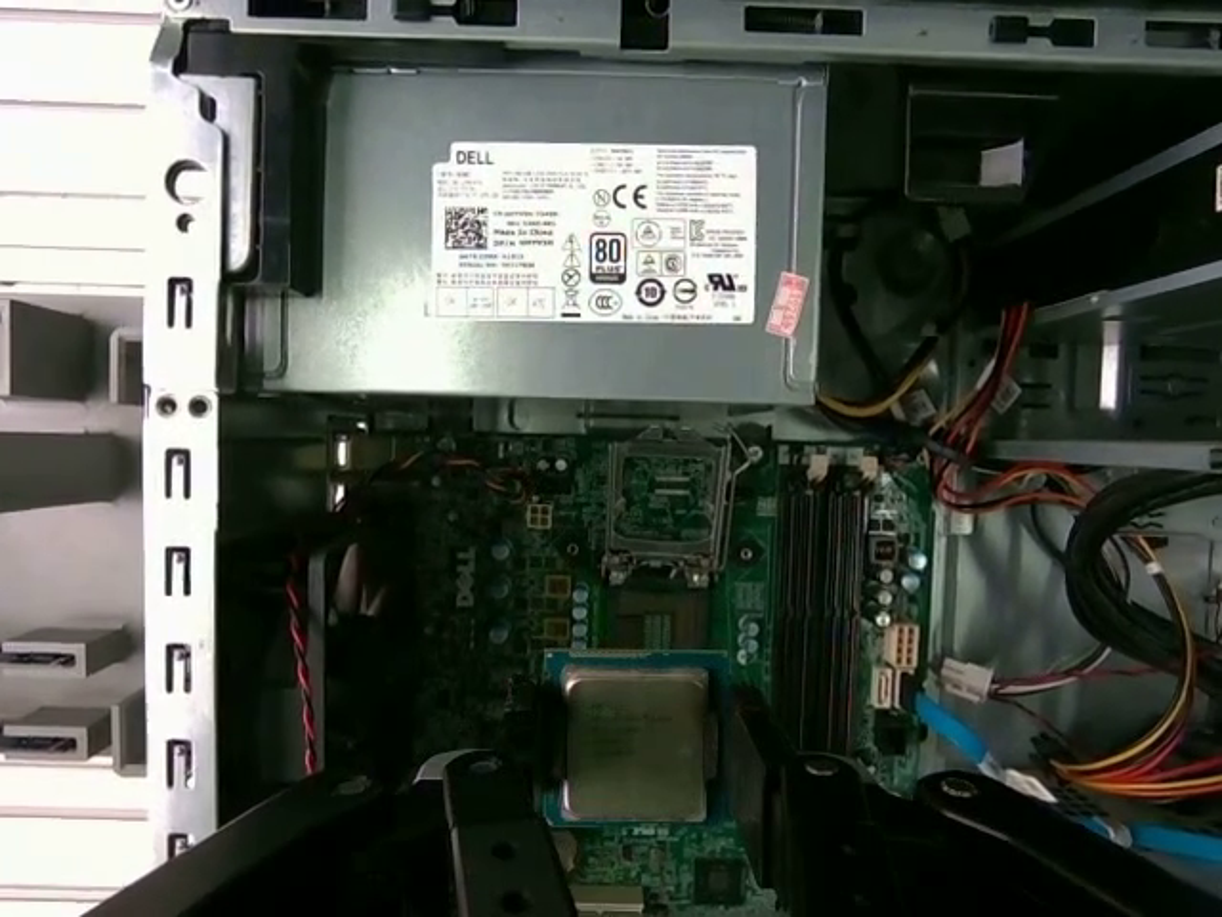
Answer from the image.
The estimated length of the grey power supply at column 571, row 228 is 0.119 metres.
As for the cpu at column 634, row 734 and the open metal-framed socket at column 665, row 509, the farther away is the open metal-framed socket.
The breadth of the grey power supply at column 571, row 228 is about 0.077 metres.
